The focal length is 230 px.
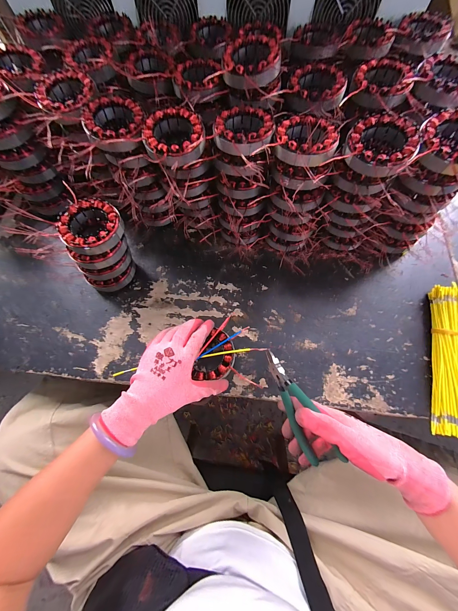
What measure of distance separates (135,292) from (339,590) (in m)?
0.538

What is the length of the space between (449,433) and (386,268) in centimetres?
27.7

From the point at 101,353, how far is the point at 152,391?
0.163m

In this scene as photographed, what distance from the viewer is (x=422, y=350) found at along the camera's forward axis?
382 mm

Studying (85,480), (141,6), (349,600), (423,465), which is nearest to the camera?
(423,465)

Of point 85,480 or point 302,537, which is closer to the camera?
point 85,480

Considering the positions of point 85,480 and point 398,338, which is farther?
point 398,338

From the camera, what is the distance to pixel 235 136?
1.023 feet

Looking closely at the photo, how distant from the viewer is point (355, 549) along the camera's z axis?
0.339 metres

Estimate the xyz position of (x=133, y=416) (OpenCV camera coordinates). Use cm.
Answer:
(-11.3, 13.1, 27.0)

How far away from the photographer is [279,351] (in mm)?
385

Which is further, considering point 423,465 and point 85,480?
point 85,480

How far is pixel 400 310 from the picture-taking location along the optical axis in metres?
0.410

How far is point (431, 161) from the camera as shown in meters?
0.296

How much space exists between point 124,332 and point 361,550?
0.493 m

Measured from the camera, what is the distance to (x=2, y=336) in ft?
1.303

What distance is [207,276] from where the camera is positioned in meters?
0.446

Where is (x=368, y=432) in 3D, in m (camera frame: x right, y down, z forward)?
(0.151, 0.137, 0.247)

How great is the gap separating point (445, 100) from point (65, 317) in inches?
27.54

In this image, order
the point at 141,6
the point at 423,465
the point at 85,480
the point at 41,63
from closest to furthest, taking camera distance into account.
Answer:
the point at 423,465, the point at 85,480, the point at 41,63, the point at 141,6

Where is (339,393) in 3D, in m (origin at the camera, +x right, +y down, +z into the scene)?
(0.172, 0.137, 0.357)

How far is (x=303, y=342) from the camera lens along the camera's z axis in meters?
0.391

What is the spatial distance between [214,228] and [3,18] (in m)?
0.613
